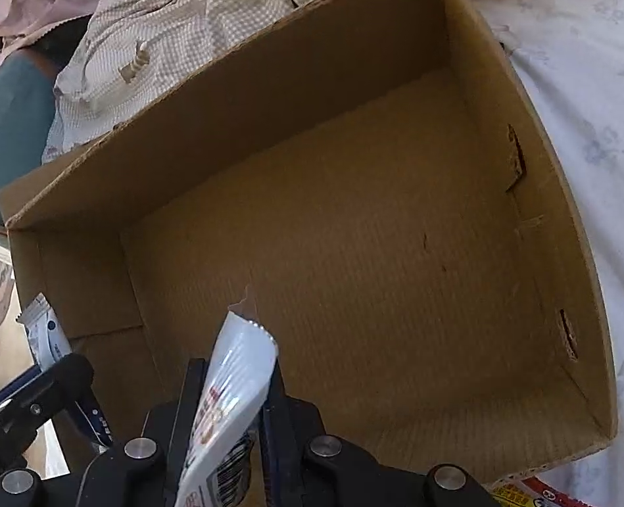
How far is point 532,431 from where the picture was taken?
13.8 centimetres

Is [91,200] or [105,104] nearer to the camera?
[91,200]

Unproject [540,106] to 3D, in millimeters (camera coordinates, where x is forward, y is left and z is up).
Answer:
(230, -159, 97)

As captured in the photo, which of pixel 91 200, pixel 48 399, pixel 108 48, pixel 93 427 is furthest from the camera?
pixel 108 48

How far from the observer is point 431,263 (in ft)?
0.71

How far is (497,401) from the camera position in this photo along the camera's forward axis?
0.614 ft

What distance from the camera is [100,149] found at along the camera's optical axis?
0.17m

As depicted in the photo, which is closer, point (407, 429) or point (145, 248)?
point (407, 429)

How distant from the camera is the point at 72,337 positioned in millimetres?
230

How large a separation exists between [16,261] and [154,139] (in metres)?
0.13

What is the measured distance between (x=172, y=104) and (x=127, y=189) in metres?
0.09

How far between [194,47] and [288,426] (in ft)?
1.71

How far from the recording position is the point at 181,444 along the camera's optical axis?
3.01 inches

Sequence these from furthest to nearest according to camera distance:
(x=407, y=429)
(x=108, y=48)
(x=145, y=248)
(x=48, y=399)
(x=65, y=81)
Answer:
(x=65, y=81) > (x=108, y=48) > (x=145, y=248) > (x=407, y=429) > (x=48, y=399)

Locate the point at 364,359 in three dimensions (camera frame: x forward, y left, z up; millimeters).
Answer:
(226, -31, -60)

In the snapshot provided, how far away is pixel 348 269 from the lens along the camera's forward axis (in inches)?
9.22

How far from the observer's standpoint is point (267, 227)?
0.25 metres

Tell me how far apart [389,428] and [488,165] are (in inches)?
6.03

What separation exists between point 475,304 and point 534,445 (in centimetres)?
9.1

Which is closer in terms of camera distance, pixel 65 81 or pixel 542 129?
pixel 542 129

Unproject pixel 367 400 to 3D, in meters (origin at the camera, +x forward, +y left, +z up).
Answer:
(0.222, -0.034, -0.084)

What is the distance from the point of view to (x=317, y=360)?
0.777 ft

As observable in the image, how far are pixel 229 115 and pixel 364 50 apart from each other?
7.5 cm
